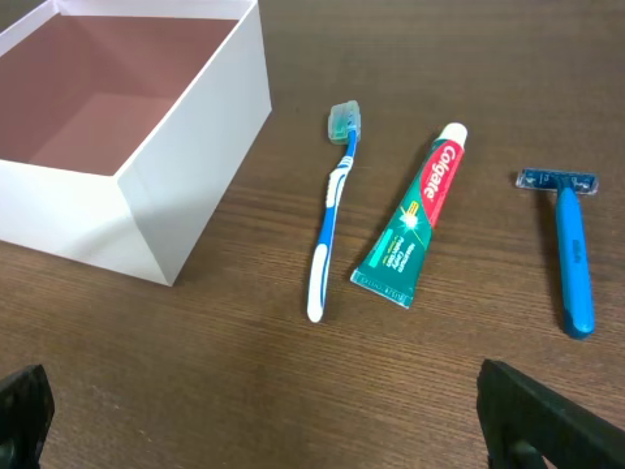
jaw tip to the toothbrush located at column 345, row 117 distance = 27.1cm
